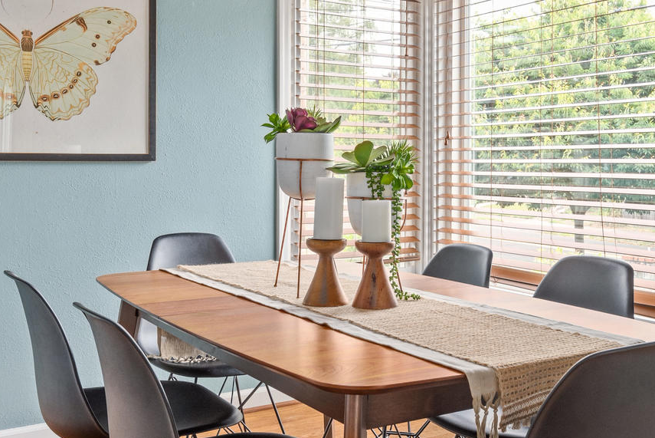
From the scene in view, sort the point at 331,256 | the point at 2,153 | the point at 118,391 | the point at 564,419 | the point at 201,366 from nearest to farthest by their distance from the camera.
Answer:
the point at 564,419 → the point at 118,391 → the point at 331,256 → the point at 201,366 → the point at 2,153

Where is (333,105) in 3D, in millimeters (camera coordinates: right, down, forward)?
(33, -562, 4024)

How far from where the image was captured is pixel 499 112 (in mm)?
3804

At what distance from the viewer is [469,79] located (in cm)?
402

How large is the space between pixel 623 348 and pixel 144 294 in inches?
56.8

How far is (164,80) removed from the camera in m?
3.56

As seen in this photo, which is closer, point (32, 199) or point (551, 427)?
point (551, 427)

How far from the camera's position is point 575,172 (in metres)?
3.38

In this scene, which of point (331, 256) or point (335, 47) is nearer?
point (331, 256)

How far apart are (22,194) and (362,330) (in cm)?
197

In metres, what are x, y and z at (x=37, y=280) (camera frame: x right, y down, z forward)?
(-1.14, 0.24, 3.36)

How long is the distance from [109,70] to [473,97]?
1718mm

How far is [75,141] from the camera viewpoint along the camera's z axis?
3385 mm

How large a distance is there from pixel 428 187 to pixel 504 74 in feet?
2.56

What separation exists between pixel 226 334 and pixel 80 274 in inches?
71.1

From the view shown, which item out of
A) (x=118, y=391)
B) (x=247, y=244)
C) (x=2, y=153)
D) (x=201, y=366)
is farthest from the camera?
(x=247, y=244)

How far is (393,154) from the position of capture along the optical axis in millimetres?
2105

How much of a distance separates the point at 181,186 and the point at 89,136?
450mm

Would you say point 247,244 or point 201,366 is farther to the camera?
point 247,244

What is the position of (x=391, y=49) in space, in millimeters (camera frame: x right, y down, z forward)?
(329, -873, 4167)

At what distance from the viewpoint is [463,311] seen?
2085mm

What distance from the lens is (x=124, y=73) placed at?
345cm

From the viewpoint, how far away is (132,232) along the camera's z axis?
3.55 m
